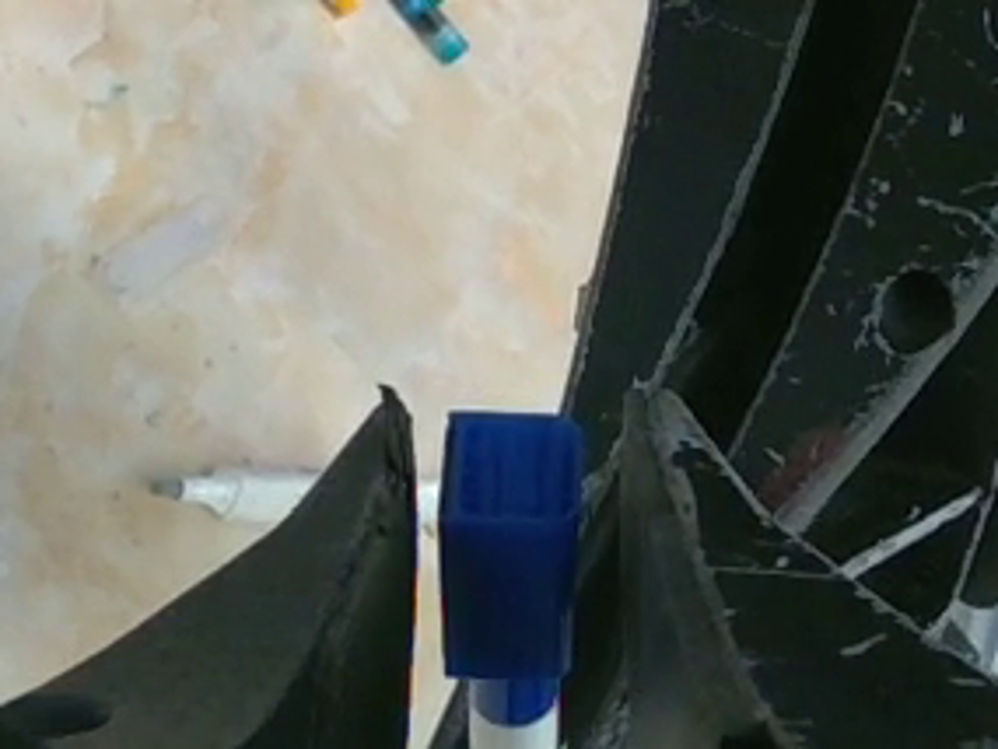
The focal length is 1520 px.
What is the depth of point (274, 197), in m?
0.421
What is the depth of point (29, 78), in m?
0.378
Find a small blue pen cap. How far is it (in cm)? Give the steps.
Position in the image: (509, 449)
Edges: (442, 562), (575, 572)
Apparent span = sqrt((575 - 442)^2 + (572 - 562)^2) = 133 px
Physical span: about 1.2 cm
Depth = focal length * physical span / apparent span = 1520 * 1.2 / 133 = 13.7 cm
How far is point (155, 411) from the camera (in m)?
0.360
